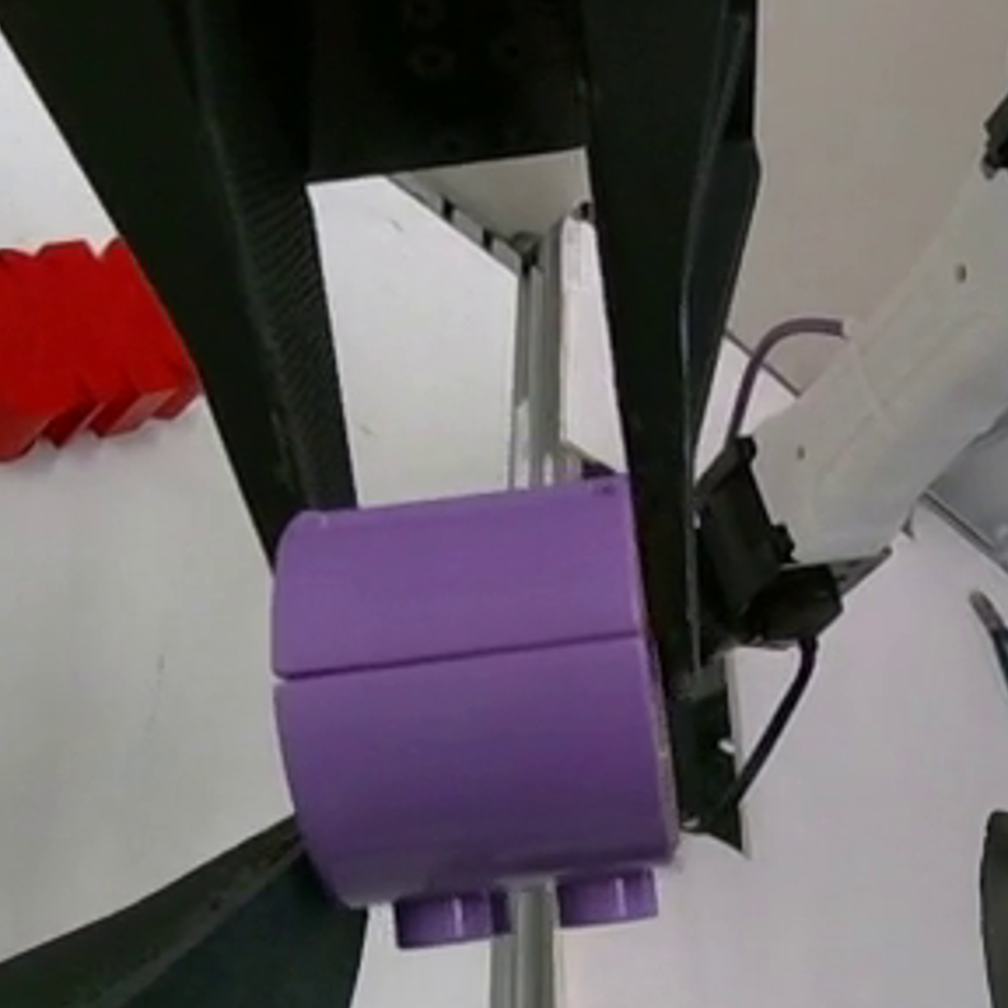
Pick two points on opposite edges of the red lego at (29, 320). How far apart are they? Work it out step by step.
Actual span ≈ 6.6 cm
Endpoints: (13, 253), (60, 443)
Span in the image = √((60 - 13)² + (443 - 253)²) = 196 px
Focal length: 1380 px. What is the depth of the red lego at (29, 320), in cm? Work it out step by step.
Depth = focal length · actual span / span in the image = 1380 · 6.6 / 196 = 46.5 cm
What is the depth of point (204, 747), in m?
0.489
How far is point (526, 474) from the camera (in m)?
0.711
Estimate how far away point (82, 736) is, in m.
0.454
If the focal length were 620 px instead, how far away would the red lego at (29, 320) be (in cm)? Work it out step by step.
Depth = focal length · actual span / span in the image = 620 · 6.6 / 196 = 20.9 cm
